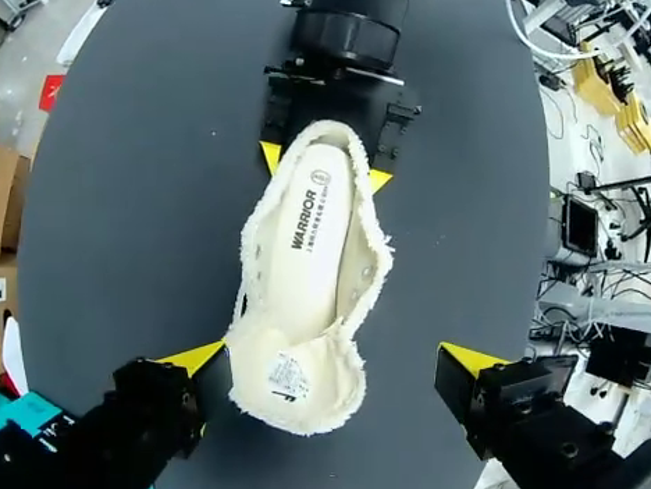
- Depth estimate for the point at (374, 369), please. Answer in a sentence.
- It's about 27.8cm away.
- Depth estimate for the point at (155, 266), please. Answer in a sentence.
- It's about 25.8cm away.
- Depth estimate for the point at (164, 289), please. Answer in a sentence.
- It's about 25.9cm away.
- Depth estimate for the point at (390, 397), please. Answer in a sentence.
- It's about 27.9cm away.
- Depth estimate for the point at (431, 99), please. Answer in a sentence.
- It's about 29.2cm away.
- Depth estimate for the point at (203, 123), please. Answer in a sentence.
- It's about 26.5cm away.
